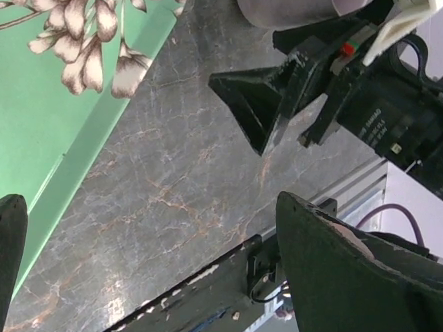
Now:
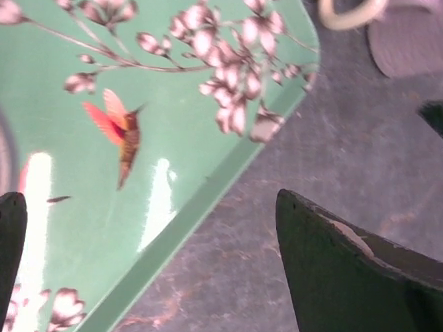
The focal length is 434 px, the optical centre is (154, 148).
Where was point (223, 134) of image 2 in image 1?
[76, 96]
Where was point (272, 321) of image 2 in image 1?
[169, 268]
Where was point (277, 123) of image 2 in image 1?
[144, 67]
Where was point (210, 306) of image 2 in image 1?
[97, 282]
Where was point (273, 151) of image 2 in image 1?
[147, 95]
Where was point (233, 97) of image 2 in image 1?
[81, 45]
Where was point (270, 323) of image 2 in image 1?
[167, 270]
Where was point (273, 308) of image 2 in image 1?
[169, 256]
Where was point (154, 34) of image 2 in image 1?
out of view
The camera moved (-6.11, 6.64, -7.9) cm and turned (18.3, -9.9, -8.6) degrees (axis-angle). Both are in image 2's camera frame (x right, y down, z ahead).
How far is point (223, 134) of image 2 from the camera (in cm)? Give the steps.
In image 1: (76, 96)
Lens distortion: small
Corrected for the turn = (76, 96) rotated by (-18.3, 9.9, 8.6) degrees = (150, 230)
Shift in y = 230 − 134 = 96 px
Pixels from centre = 230 − 148 = 82 px
Depth = (focal length × move down − pixels from centre × move ahead) ÷ shift = (434 × 6.64 − 82 × (-7.9)) ÷ 96 = (2881.76 − (-647.8)) ÷ 96 = 3529.56 ÷ 96 = 36.8 cm
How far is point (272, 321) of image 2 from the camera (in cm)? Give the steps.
In image 1: (169, 268)
Lens distortion: small
Corrected for the turn = (169, 268) rotated by (-18.3, 9.9, 8.6) degrees = (221, 450)
Shift in y = 450 − 321 = 129 px
Pixels from centre = 450 − 148 = 302 px
Depth = (focal length × move down − pixels from centre × move ahead) ÷ shift = (434 × 6.64 − 302 × (-7.9)) ÷ 129 = (2881.76 − (-2385.8)) ÷ 129 = 5267.56 ÷ 129 = 40.8 cm
